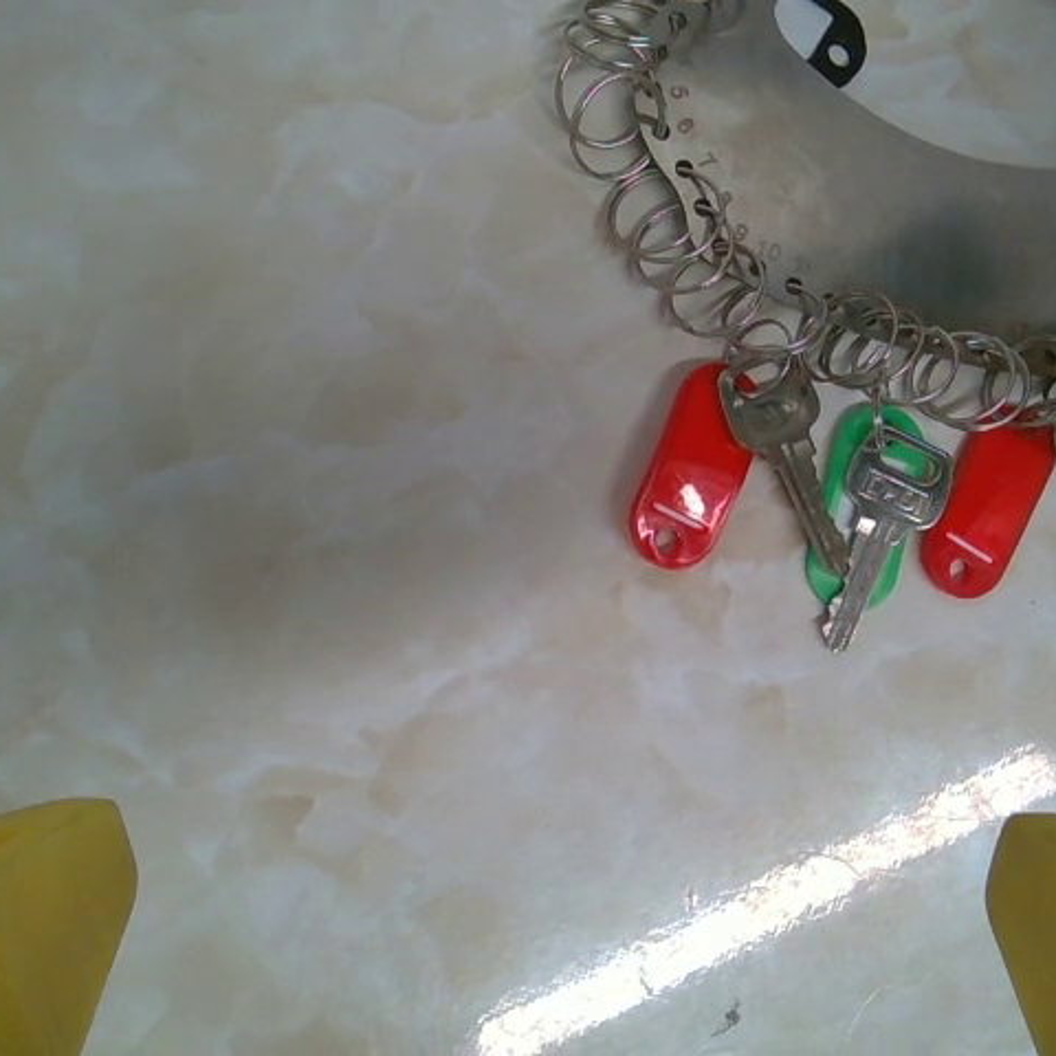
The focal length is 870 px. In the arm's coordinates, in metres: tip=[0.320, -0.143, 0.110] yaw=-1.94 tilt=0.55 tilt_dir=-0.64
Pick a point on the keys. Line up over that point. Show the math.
Keys: at (865, 518)
Going straight down, the gripper lands at: (489, 723)
Offset right in the picture ≈ 0.087 m
Offset up in the picture ≈ 0.047 m
Picture right, in the arm's axes = (cos(yaw), sin(yaw)) = (cos(-1.94), sin(-1.94)) = (-0.361, -0.933)
Picture up, in the arm's axes = (-sin(yaw), cos(yaw)) = (0.933, -0.361)
Move = offset right * picture right + offset up * picture up = 0.087 * (-0.361, -0.933) + 0.047 * (0.933, -0.361) = (0.012, -0.098) m
Goal = tip + move = (0.320, -0.143) + (0.012, -0.098) = (0.332, -0.241) m
Distance to move = sqrt(0.012^2 + (-0.098)^2) = 0.099 m
Already lined up (within 0.02 m)? 0.099 >= 0.02, so no
